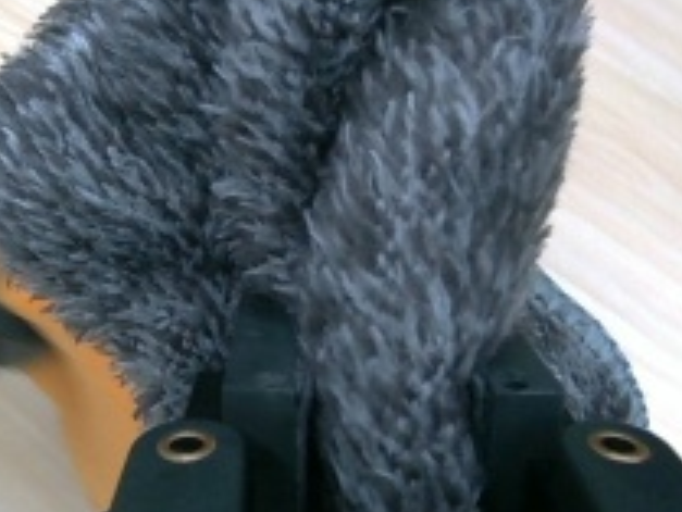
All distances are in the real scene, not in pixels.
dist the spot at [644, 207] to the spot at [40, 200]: 274 mm
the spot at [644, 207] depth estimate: 306 mm
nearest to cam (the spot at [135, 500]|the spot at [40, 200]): the spot at [135, 500]
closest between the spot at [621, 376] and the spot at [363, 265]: the spot at [363, 265]
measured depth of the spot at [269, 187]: 84 mm
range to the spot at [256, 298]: 89 mm
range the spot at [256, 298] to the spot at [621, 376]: 56 mm
